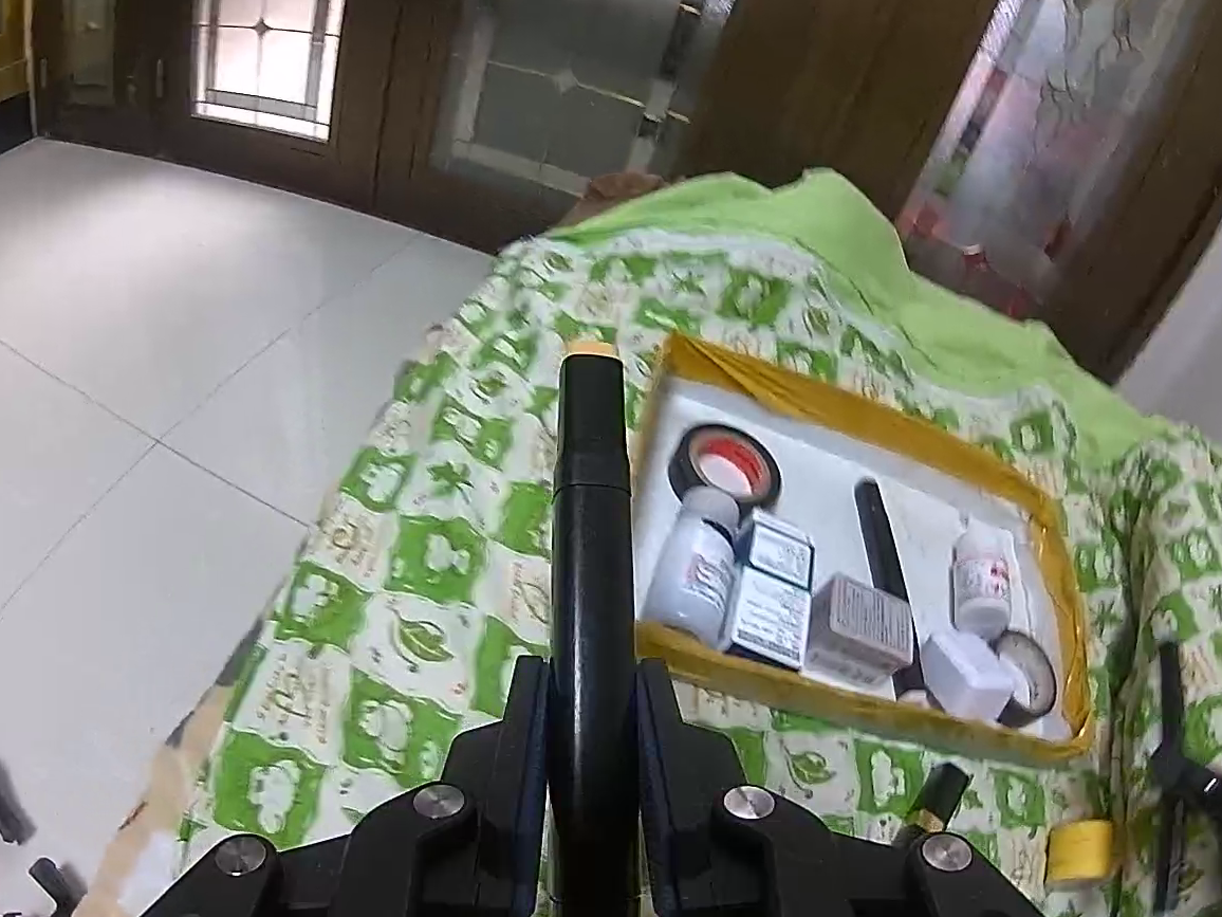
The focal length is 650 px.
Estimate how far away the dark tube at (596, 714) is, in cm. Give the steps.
Real span ≈ 1.4 cm
Edges: (548, 714), (634, 714)
Apparent span = 634 − 548 = 86 px
Distance = focal length × real span ÷ apparent span = 650 × 1.4 ÷ 86 = 10.6 cm
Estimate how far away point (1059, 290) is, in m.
0.96
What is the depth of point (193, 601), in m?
0.69
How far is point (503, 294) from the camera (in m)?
0.42
